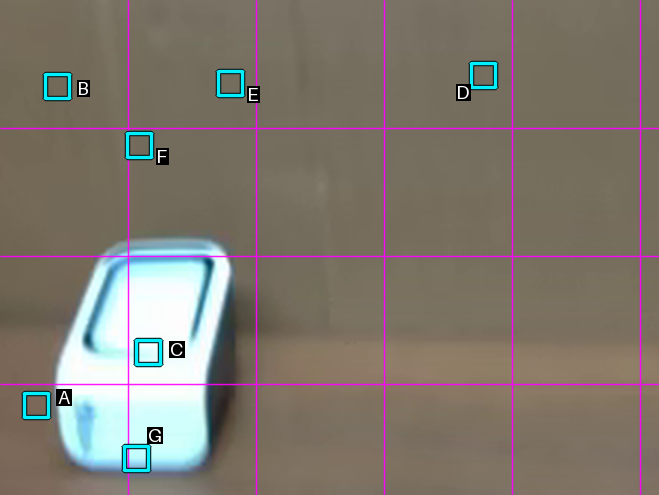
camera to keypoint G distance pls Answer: 22.7 inches.
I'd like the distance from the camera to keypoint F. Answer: 27.0 inches.
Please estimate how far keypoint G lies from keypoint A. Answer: 4.5 inches.
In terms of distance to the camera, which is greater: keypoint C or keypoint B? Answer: Keypoint B.
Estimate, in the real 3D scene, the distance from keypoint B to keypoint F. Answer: 2.9 inches.
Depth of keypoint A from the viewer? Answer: 25.7 inches.
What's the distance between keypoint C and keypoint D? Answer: 10.7 inches.
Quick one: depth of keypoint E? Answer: 25.6 inches.
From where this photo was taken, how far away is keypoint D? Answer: 23.9 inches.
